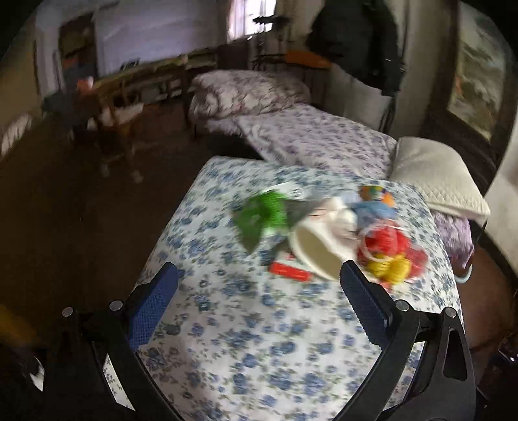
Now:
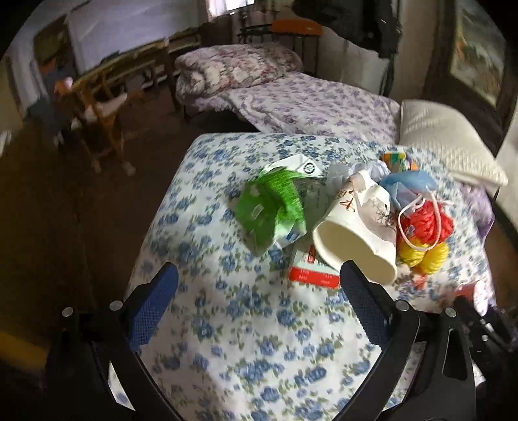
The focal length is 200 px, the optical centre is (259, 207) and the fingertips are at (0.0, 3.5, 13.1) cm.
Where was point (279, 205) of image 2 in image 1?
[270, 215]
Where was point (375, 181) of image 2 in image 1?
[348, 205]
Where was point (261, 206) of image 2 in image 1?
[257, 216]
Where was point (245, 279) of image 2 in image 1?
[240, 270]
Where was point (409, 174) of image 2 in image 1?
[373, 202]
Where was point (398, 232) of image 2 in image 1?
[361, 246]
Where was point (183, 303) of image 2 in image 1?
[190, 283]
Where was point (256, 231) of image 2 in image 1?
[252, 236]
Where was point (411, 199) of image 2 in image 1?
[375, 221]
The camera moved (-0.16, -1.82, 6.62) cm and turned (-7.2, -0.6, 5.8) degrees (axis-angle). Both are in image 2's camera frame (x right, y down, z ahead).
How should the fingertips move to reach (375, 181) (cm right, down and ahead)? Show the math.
Same point in image 1: (348, 205)
Lens distortion: too large to triangulate
Depth by eye ≈ 18.8 cm
Right of the camera ≈ 12.5 cm
Down from the camera ≈ -2.8 cm
From the fingertips = (right, down, depth) − fingertips = (12.5, -2.8, 18.8) − (0.0, 3.5, 13.1) = (12.5, -6.3, 5.7) cm
If I closed now, would that point be between the fingertips? no
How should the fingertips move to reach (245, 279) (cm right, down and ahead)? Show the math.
Same point in image 1: (240, 270)
Lens distortion: small
Without the rotation = (240, 270) rotated by (7.2, 0.6, -5.8) degrees = (248, 245)
Parallax in y = 245 − 279 = -34 px
Pixels from centre = 245 − 207 = 38 px
Depth = (focal length × move down − pixels from centre × move ahead) ÷ parallax = (200 × (-1.82) − 38 × 6.62) ÷ (-34) = (-364 − 251.56) ÷ (-34) = -615.56 ÷ (-34) = 18.1 cm
Right of the camera ≈ -1.3 cm
Down from the camera ≈ 6.9 cm
From the fingertips = (right, down, depth) − fingertips = (-1.3, 6.9, 18.1) − (0.0, 3.5, 13.1) = (-1.3, 3.4, 5.0) cm
If I closed now, would that point be between the fingertips? no
